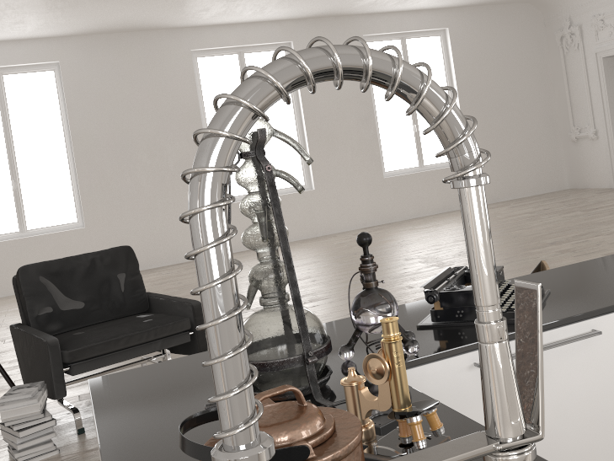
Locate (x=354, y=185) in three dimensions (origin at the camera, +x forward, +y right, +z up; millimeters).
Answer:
(13301, 846, 800)

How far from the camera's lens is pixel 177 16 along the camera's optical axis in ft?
37.0

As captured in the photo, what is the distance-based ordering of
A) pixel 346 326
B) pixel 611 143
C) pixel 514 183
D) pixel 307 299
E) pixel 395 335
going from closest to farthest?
1. pixel 395 335
2. pixel 346 326
3. pixel 307 299
4. pixel 611 143
5. pixel 514 183

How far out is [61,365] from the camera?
14.6 ft

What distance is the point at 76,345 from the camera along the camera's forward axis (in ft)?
14.9

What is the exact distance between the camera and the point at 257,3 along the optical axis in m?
11.1

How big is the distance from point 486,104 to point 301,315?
13.2 m

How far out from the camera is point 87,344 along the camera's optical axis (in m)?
4.53

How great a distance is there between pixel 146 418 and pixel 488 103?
13288 mm

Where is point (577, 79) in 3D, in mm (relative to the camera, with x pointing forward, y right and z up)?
(13871, 5204, 2890)

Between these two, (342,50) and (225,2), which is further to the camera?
(225,2)

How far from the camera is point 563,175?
1471 cm

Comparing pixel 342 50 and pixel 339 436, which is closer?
pixel 342 50

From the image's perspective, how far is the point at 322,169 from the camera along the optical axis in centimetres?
1309

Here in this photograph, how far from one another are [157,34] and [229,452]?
12.4m

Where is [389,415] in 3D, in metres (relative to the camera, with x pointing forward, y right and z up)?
(0.98, 0.11, -0.24)

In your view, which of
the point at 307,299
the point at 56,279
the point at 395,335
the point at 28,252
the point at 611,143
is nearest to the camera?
the point at 395,335

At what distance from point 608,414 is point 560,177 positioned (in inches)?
531

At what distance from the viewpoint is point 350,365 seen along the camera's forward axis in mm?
1840

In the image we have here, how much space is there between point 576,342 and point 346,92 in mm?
11557

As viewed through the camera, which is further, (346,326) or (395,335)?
(346,326)

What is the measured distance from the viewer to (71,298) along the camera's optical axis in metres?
5.19

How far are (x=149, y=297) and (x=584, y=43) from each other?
35.9 ft
